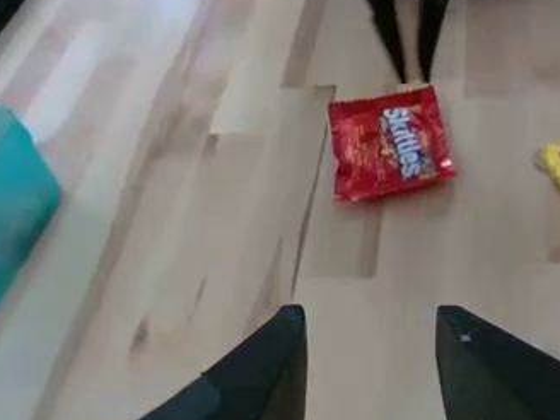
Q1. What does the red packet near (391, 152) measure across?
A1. 6.6 centimeters

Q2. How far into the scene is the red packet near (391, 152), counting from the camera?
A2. 32.8 centimeters

